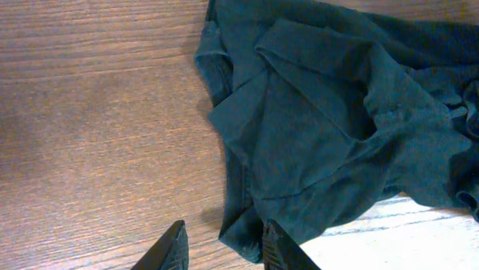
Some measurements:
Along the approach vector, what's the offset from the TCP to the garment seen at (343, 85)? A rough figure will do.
14 centimetres
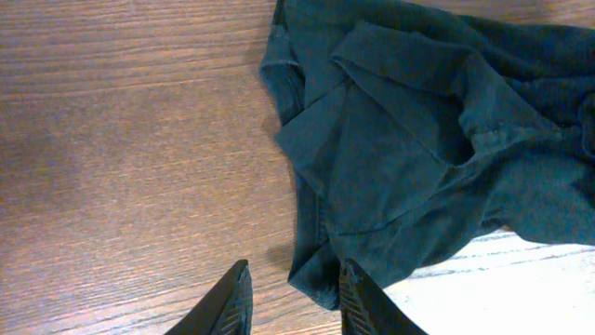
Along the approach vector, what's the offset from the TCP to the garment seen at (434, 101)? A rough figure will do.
13 centimetres
